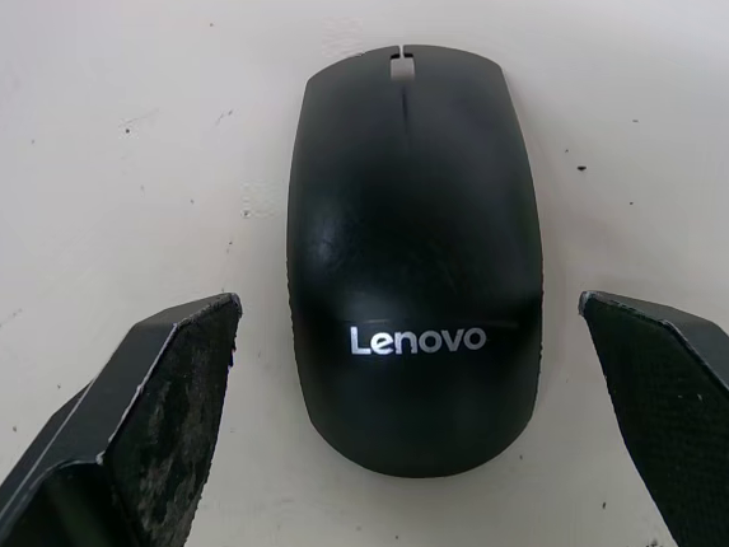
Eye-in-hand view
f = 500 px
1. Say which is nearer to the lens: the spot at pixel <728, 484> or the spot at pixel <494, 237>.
spot at pixel <728, 484>
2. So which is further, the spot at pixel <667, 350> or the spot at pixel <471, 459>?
spot at pixel <471, 459>
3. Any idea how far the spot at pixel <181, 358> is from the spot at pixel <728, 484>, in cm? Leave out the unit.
7.3
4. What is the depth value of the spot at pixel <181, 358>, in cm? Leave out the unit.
7.1
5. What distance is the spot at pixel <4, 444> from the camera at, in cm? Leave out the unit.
11.3
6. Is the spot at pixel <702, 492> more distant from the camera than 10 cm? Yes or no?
No
